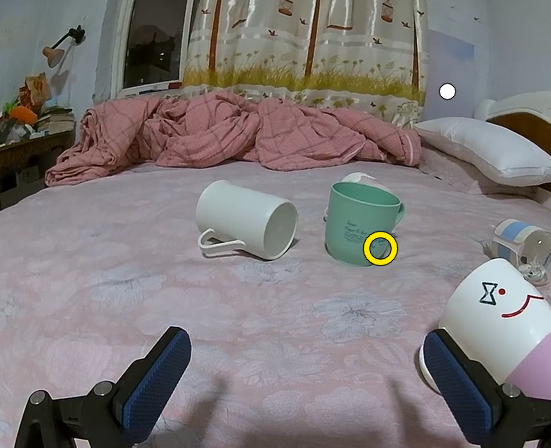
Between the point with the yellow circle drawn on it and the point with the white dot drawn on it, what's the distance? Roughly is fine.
140cm.
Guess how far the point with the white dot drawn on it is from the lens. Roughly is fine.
118cm.
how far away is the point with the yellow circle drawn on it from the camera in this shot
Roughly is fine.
32cm.
